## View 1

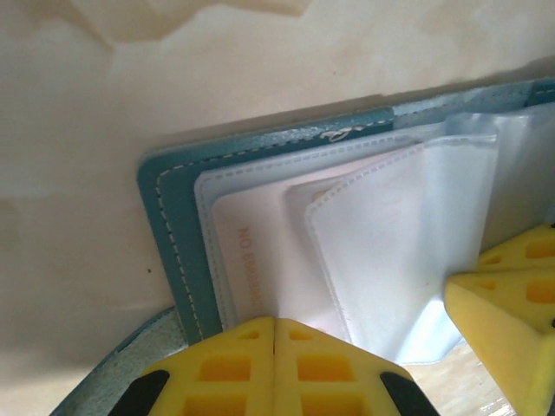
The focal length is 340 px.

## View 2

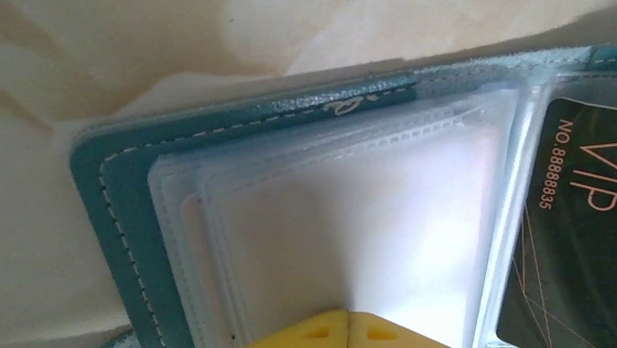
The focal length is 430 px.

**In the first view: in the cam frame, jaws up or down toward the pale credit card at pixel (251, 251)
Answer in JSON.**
{"result": "up"}

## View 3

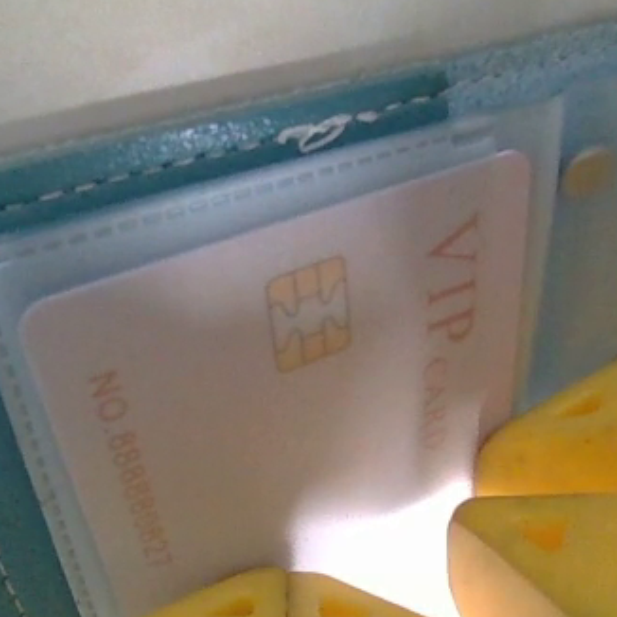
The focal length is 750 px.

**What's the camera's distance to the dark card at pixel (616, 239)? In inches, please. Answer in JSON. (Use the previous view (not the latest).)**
{"result_in": 3.6}

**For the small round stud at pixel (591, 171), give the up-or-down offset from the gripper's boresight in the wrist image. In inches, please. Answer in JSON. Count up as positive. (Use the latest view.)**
{"up_in": 2.0}

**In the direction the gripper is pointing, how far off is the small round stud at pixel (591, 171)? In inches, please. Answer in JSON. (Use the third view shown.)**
{"result_in": 0.7}

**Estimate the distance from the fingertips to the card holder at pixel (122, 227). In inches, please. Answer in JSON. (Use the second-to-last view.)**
{"result_in": 2.0}

